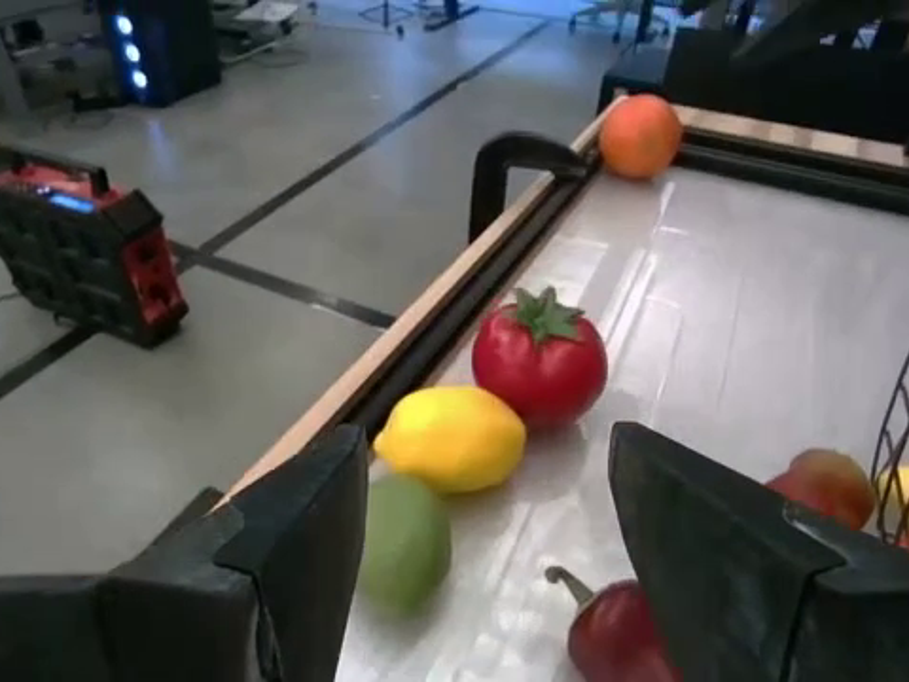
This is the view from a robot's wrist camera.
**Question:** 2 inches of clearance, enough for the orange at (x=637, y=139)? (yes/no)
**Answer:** no

